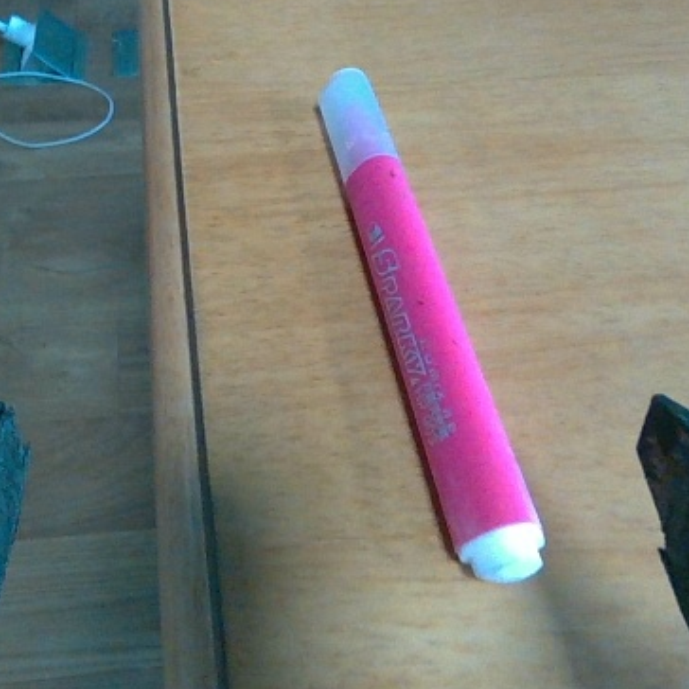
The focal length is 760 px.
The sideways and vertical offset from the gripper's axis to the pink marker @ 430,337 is 2.7 centimeters right and 2.1 centimeters down.
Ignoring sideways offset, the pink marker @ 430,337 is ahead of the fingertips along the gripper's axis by 5.1 centimeters.
